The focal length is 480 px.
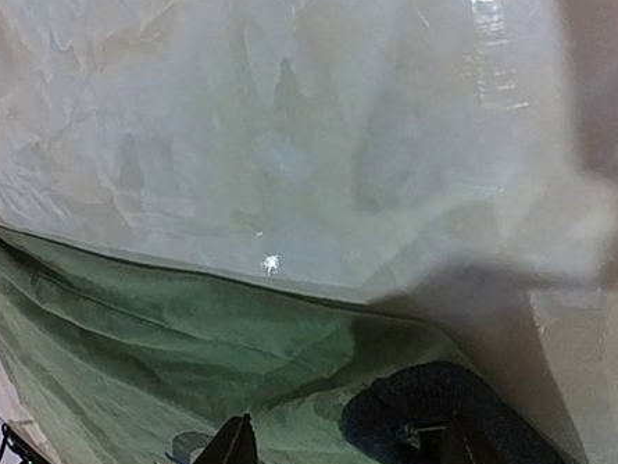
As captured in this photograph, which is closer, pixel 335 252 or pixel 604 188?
pixel 604 188

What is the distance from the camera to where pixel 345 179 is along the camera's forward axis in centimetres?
12.1

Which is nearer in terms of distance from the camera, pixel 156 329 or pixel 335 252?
pixel 335 252

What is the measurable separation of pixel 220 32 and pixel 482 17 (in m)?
0.069

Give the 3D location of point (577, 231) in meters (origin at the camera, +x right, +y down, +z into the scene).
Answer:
(0.061, 0.001, 0.097)

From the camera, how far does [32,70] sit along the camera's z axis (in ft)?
0.566

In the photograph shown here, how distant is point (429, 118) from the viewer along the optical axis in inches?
4.05

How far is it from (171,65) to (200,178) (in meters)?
0.036

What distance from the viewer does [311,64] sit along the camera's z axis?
0.111m

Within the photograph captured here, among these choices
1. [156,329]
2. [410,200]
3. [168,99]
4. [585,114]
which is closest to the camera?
[585,114]

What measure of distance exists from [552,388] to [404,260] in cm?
5.8

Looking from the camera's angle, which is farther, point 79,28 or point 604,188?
point 79,28

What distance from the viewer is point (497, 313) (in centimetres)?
11.7

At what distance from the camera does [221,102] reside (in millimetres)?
130

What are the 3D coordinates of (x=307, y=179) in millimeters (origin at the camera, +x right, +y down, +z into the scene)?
(0, -14, 127)

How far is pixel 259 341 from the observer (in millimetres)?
159

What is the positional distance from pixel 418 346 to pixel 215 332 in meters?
0.074

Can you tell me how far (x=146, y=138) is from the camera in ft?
0.498

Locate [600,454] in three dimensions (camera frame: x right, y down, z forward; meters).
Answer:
(0.090, 0.073, 0.120)

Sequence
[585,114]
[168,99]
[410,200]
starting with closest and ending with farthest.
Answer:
[585,114] → [410,200] → [168,99]

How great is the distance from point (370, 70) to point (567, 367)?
9.4 centimetres

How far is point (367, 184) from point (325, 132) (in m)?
0.017

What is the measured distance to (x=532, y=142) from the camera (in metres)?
0.093
